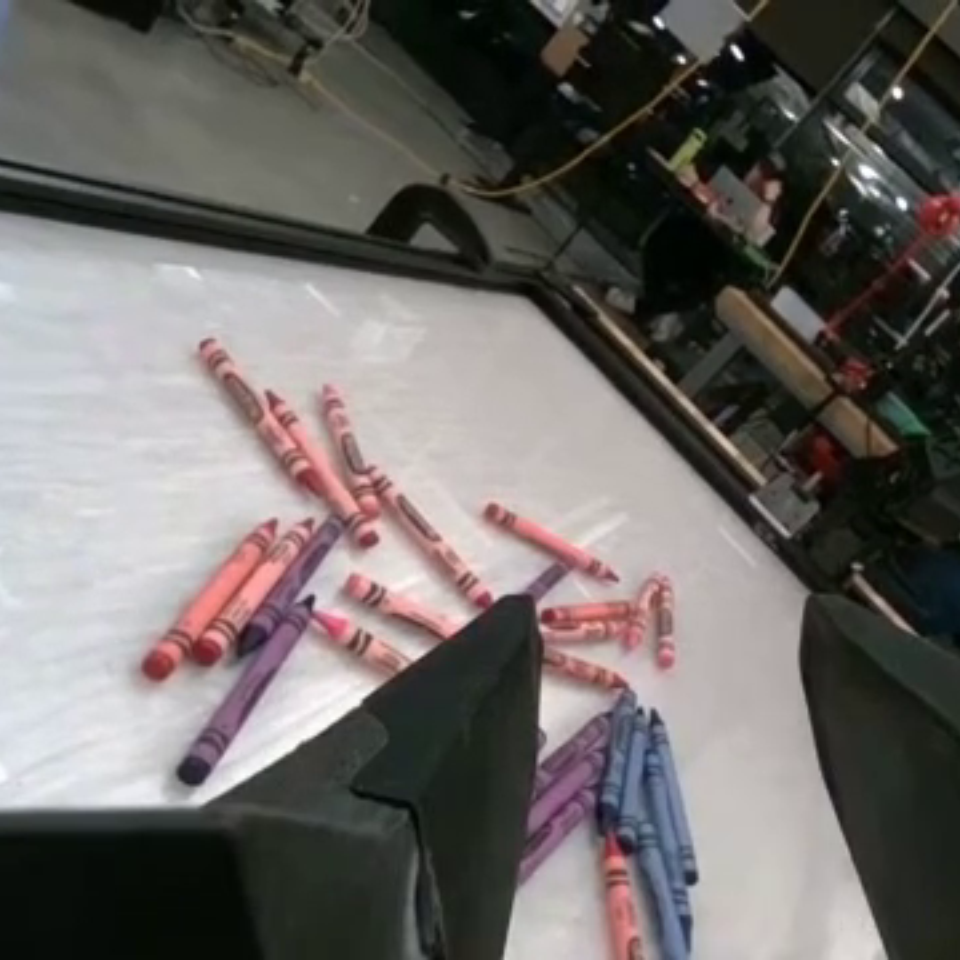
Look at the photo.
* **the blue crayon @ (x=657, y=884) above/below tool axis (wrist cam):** 7 inches down
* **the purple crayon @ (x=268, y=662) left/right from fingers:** 4 inches to the left
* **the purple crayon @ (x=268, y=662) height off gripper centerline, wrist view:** 3 inches down
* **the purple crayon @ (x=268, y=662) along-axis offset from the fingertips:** 5 inches
